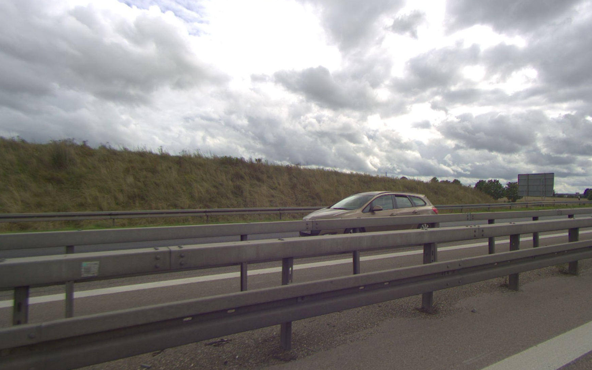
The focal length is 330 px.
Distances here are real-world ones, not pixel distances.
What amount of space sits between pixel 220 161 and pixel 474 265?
96.6 feet

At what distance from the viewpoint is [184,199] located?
2480 cm

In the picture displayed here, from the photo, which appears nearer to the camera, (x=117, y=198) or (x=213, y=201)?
(x=117, y=198)

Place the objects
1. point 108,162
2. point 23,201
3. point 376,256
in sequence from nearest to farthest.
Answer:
point 376,256 → point 23,201 → point 108,162

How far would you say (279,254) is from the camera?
9.99ft

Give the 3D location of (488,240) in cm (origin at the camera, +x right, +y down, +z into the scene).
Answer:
(446, 124, 760)

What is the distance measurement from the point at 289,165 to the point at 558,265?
2957 cm

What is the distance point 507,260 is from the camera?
4539mm

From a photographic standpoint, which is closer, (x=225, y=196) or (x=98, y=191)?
(x=98, y=191)

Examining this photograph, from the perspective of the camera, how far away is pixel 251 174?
31.5 m

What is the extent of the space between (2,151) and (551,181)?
53.4m

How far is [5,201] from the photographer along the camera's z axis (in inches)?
753

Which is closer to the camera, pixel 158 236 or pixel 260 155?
pixel 158 236

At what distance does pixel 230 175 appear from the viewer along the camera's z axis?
2987 cm

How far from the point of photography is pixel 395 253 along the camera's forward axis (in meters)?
7.53

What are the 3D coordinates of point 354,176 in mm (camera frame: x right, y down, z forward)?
(7210, -953, 40497)

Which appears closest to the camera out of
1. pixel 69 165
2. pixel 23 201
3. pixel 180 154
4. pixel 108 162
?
pixel 23 201

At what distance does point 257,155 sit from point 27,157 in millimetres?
18942

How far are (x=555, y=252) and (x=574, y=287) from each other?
21.5 inches

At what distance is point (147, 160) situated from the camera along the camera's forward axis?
2719 cm

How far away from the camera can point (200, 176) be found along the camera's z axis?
93.5 feet

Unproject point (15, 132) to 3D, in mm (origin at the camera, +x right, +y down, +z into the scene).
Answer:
(-19779, -3529, 24082)

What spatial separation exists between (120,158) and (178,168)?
14.3 ft
